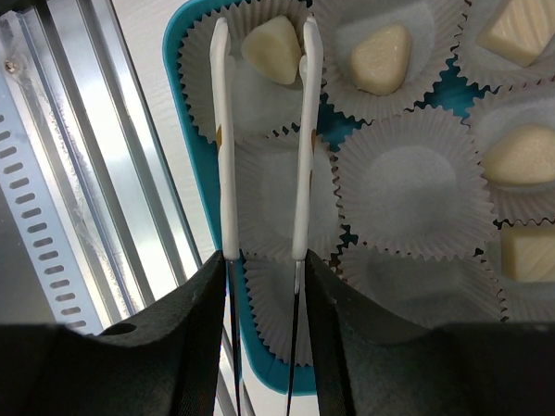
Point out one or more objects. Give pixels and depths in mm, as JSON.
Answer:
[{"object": "aluminium rail", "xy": [114, 174], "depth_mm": 233}, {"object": "cream chocolate", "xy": [271, 46], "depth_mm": 170}]

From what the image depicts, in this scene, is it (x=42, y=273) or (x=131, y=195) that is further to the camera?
(x=42, y=273)

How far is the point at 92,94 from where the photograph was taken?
226 millimetres

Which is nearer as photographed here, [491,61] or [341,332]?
[341,332]

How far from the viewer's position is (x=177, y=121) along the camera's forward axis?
21.8cm

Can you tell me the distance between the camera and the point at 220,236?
170 mm

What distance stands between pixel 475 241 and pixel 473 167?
3.2 centimetres

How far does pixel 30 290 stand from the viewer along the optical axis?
0.266 m

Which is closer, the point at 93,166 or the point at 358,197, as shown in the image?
the point at 358,197

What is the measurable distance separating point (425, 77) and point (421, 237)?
7.2 centimetres

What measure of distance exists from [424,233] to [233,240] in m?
0.090

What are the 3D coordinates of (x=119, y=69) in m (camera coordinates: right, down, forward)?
(-0.096, -0.085, 0.219)

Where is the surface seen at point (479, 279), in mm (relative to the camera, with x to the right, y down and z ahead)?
(98, 35, 176)

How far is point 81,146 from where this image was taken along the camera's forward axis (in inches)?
9.19

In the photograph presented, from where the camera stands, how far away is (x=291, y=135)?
17.1 centimetres

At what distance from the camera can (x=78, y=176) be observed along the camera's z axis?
9.36 inches

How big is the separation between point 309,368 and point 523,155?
14.7 cm

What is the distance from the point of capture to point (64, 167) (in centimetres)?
23.8
